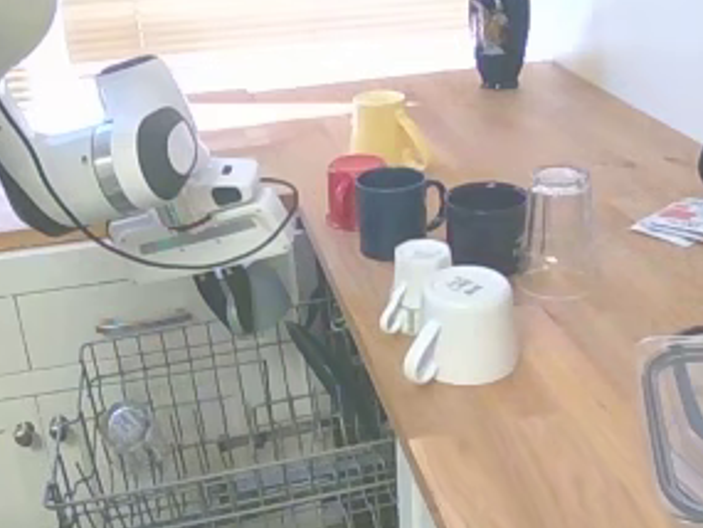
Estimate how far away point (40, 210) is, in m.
0.931
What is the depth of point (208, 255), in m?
1.095
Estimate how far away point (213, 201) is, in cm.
104.0
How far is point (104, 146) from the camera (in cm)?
92.1
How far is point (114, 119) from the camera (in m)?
0.940
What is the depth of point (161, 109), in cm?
94.9
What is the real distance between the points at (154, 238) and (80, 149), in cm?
19.2
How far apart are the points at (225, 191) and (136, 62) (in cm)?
16.1
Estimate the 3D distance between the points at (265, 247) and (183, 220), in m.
0.096
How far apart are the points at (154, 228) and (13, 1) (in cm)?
39.2
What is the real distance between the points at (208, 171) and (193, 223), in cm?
6.0
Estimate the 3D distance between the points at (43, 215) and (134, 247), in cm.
17.8
